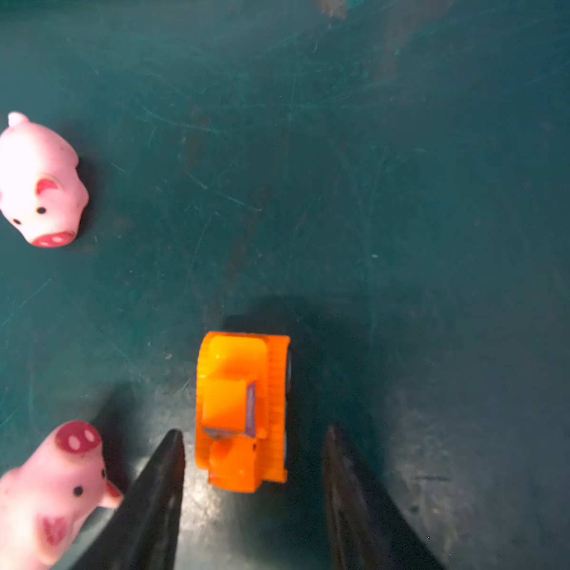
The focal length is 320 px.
Which way should I slide the picture under the crop box to centre the pig at x=49, y=498, left or right? -> Right.
Sweeping your eyes across from the left edge, would the pig at x=49, y=498 be seen before or after the midpoint? -> Before.
In a Cartesian frame with y pointing up over the image, would subtracting the y of the pig at x=49, y=498 from the y of the orange vehicle at x=239, y=394 give a positive or negative number? -> Positive.
